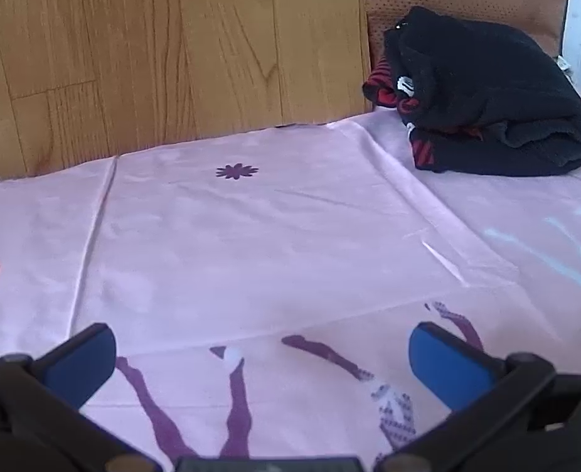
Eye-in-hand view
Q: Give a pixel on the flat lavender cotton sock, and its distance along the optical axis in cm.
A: I can't find the flat lavender cotton sock in this picture.
Q: Where in the image do you see the pink sheet, and how far from the camera (in cm)?
A: (256, 226), 31.0 centimeters
